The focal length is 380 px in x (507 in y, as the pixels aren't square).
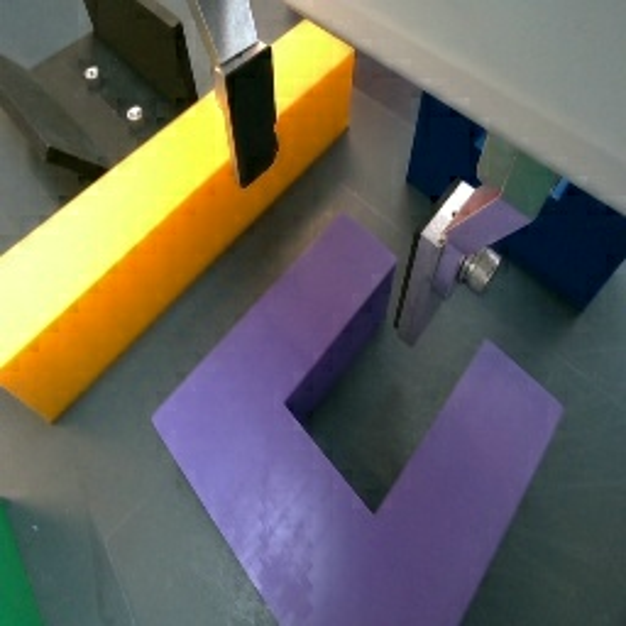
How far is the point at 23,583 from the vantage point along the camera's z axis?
0.441ft

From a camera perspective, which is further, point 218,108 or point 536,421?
point 218,108

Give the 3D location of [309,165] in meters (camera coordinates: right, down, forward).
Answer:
(0.002, -0.064, 0.222)

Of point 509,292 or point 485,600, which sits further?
point 509,292

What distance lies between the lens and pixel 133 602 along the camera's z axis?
0.134m

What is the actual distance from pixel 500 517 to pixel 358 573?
4.5 centimetres

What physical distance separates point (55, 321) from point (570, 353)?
214 millimetres

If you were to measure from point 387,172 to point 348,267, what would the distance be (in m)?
0.085

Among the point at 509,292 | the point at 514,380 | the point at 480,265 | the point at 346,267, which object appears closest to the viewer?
the point at 480,265

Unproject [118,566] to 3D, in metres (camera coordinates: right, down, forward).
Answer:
(-0.069, 0.070, 0.139)

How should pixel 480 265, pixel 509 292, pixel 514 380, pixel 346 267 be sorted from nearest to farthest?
pixel 480 265
pixel 514 380
pixel 346 267
pixel 509 292

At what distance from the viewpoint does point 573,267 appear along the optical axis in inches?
6.66

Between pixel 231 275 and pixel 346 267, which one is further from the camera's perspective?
pixel 231 275

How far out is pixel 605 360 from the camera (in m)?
0.167

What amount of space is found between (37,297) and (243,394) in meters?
0.085

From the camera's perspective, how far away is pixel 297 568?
11.0cm

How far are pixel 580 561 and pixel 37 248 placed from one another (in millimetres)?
225

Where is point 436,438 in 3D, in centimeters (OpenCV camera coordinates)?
(4.3, 3.1, 12.5)

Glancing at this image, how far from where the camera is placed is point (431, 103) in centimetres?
18.1

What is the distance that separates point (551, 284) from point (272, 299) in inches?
5.29

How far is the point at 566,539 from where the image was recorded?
138 millimetres

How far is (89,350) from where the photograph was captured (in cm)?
16.0

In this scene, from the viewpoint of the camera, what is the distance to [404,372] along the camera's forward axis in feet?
0.549
